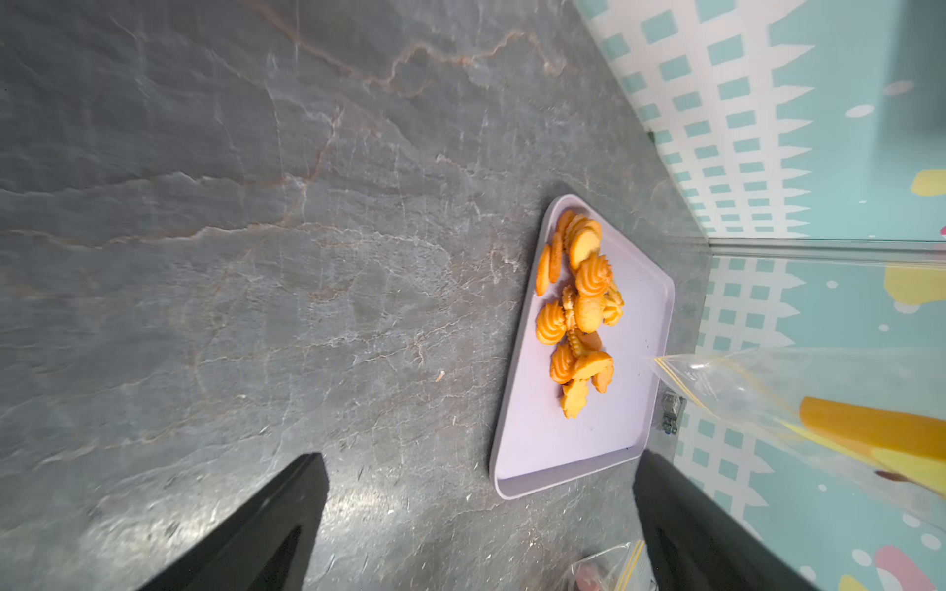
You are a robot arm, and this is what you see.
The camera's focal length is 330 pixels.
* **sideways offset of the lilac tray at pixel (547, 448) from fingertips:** right by 7.5 centimeters
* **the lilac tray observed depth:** 35.2 centimeters
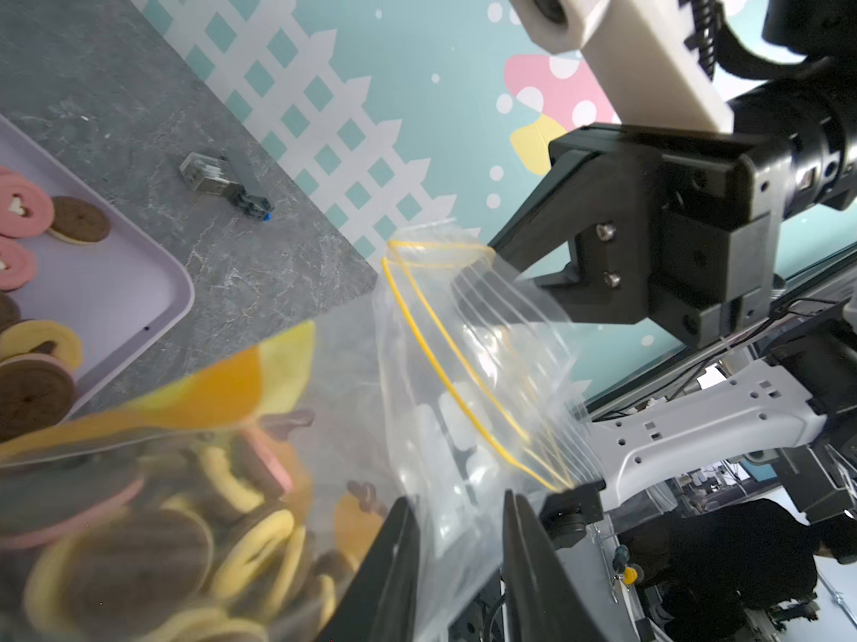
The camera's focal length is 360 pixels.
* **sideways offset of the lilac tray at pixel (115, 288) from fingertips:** left by 21.6 centimeters
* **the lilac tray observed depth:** 22.6 centimeters
